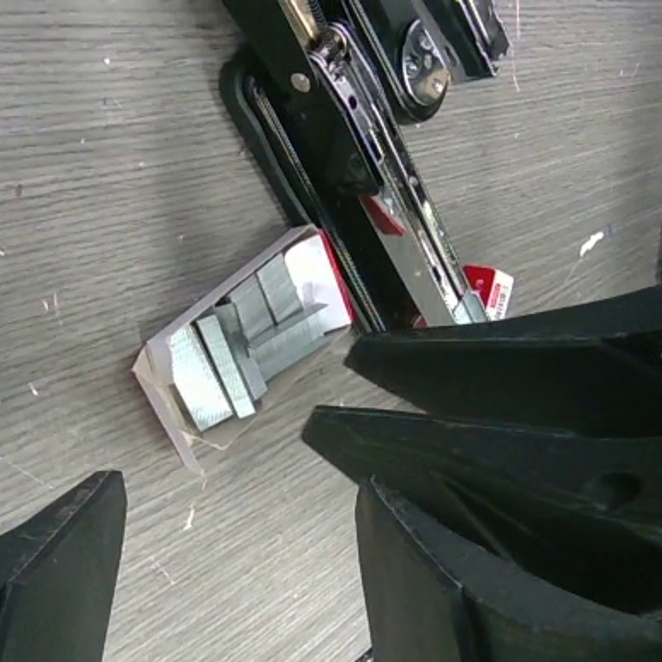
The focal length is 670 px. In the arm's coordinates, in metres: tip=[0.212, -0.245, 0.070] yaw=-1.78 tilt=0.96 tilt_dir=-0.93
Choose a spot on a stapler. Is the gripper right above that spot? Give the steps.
Stapler: at (328, 75)
Spot straight below the gripper: (100, 438)
Error right in the picture ≈ 0.054 m
Error up in the picture ≈ 0.099 m
Picture right, in the arm's axes = (cos(yaw), sin(yaw)) = (cos(-1.78), sin(-1.78)) = (-0.208, -0.978)
Picture up, in the arm's axes = (-sin(yaw), cos(yaw)) = (0.978, -0.208)
Move = error right · picture right + error up · picture up = 0.054 · (-0.208, -0.978) + 0.099 · (0.978, -0.208) = (0.086, -0.073) m
New position = tip + move = (0.212, -0.245) + (0.086, -0.073) = (0.298, -0.318) m
Distance to move = √(0.086² + (-0.073)²) = 0.113 m
Lined up (within 0.02 m)? 0.113 ≥ 0.02, so no
